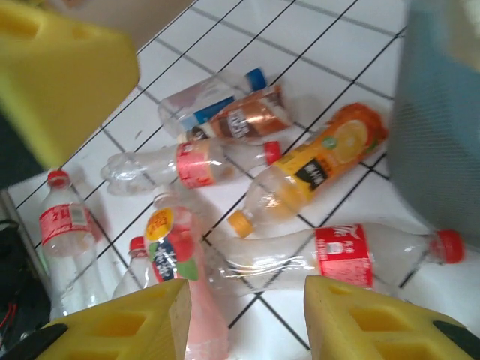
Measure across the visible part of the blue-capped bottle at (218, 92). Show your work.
Physical size ≈ 16.3 cm
Opposite edges: (161, 122), (262, 71)
Size in pixels = √((262 − 161)² + (122 − 71)²) = 113 px
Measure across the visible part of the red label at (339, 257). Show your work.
Physical size ≈ 4.5 cm
Opposite edges: (318, 260), (369, 255)
Size in pixels = √((369 − 318)² + (260 − 255)²) = 51 px
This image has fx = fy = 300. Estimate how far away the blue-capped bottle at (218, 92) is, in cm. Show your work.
Distance from the camera = focal length × physical size / size in pixels = 300 × 16.3 / 113 = 43.3 cm
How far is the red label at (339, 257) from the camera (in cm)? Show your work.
Distance from the camera = focal length × physical size / size in pixels = 300 × 4.5 / 51 = 26.5 cm
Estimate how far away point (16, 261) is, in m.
0.42
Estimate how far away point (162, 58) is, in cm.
56.6
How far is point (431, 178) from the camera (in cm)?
23.4
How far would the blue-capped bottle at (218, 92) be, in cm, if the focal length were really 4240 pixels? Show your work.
Distance from the camera = focal length × physical size / size in pixels = 4240 × 16.3 / 113 = 611.6 cm
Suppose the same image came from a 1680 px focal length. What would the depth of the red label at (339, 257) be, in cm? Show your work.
Distance from the camera = focal length × physical size / size in pixels = 1680 × 4.5 / 51 = 148.2 cm
